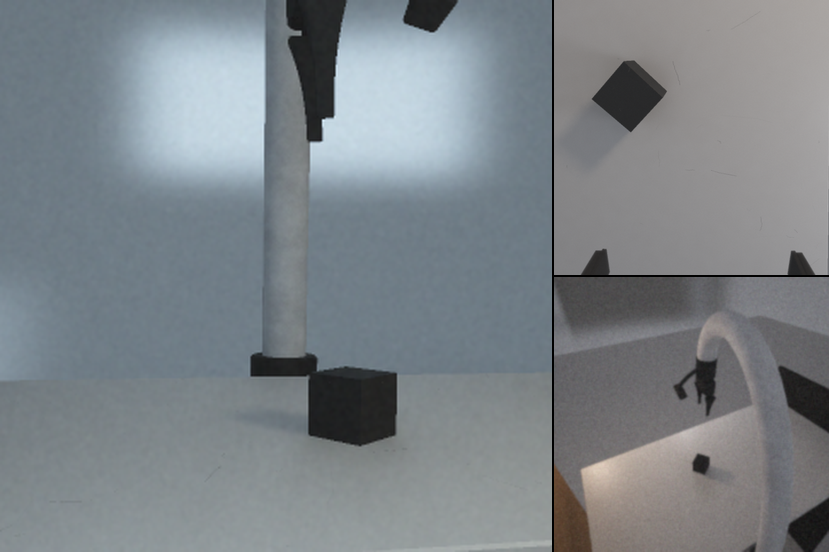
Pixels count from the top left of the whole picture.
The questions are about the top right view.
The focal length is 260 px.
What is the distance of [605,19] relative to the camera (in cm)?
29.8

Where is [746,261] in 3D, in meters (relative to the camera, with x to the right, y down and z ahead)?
(0.085, 0.190, 0.399)

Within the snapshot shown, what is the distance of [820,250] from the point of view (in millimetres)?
395

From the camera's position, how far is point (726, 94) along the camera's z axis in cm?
32.4

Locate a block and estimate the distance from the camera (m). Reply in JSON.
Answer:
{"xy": [629, 95], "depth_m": 0.271}

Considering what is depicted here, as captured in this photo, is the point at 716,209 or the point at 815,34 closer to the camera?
the point at 815,34

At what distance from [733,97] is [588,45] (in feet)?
0.60

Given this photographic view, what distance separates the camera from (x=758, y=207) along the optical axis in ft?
1.22

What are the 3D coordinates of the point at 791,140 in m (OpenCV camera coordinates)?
(0.131, 0.004, 0.342)

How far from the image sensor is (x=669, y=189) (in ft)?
1.19

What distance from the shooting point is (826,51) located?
0.31 metres

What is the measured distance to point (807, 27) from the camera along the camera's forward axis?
11.87 inches

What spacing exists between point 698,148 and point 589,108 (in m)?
0.14

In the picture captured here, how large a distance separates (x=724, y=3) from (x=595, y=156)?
24.6 centimetres

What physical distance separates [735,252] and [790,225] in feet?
0.30

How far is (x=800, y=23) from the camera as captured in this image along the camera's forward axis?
11.82 inches

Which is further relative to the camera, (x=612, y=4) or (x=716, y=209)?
(x=716, y=209)
